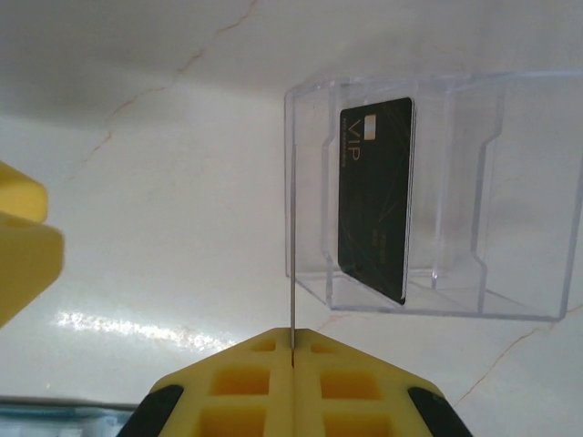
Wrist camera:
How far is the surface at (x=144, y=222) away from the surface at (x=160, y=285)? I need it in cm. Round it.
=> 4 centimetres.
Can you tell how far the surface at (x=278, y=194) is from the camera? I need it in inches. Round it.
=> 8 inches.
